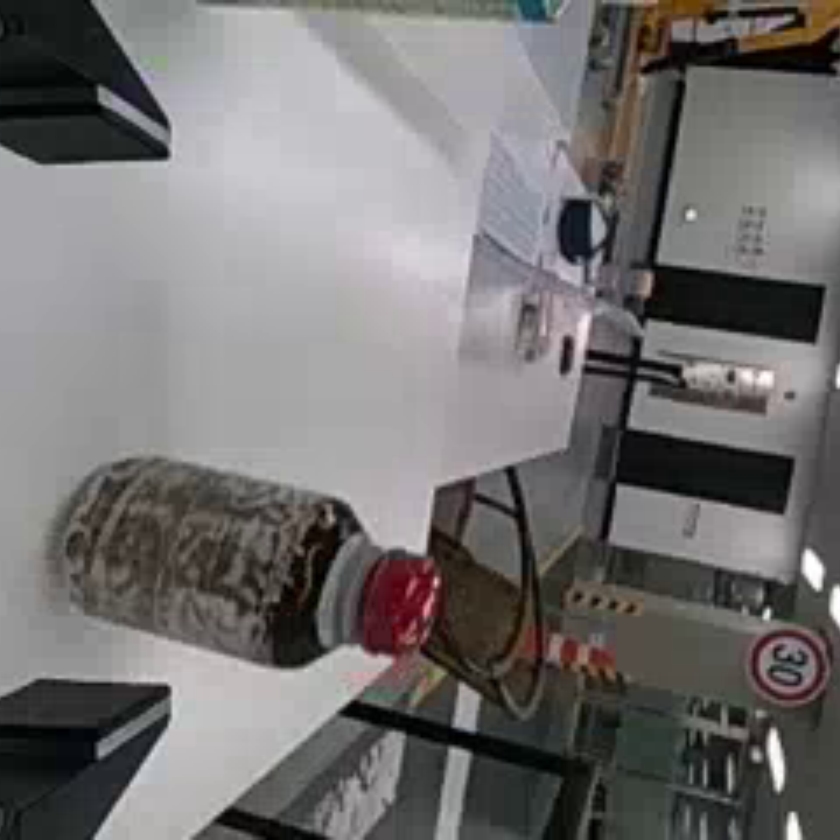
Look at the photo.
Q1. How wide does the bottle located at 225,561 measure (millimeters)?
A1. 59 mm

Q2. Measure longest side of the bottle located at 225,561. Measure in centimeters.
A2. 13.7 cm

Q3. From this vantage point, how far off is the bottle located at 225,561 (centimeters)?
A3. 25.6 cm

